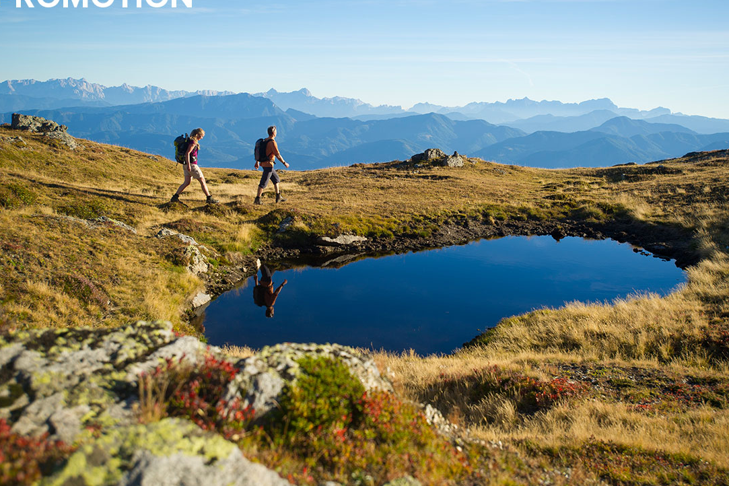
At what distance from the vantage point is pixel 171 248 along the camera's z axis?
17893mm

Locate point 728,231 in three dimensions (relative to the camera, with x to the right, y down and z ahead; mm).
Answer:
(23316, -764, 24626)

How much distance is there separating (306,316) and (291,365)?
32.3 feet

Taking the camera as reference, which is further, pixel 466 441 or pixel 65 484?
pixel 466 441

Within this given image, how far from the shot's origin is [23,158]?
3252cm

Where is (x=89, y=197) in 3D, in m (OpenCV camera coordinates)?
(-15.71, -2.62, 22.83)

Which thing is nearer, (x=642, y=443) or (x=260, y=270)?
(x=642, y=443)

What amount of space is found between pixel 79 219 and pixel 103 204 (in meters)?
5.01

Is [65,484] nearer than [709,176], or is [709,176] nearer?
[65,484]

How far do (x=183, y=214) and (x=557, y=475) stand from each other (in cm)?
2318

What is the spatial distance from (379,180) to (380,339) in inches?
1371

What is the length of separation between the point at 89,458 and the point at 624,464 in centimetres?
775

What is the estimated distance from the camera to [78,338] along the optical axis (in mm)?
5650

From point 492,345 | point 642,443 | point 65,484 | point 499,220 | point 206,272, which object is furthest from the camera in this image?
point 499,220

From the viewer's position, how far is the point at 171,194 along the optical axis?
31898 millimetres

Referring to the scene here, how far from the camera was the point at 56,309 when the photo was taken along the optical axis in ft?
37.3

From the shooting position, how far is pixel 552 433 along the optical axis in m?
7.60

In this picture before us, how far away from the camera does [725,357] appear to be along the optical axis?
11.4m

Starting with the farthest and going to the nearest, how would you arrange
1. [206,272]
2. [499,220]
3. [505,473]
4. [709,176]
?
[709,176]
[499,220]
[206,272]
[505,473]

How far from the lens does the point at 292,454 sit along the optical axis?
5105 mm

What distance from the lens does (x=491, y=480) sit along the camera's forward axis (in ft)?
18.2

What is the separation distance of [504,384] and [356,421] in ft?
18.4

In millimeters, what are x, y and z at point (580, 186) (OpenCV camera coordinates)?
(26088, -6801, 46724)
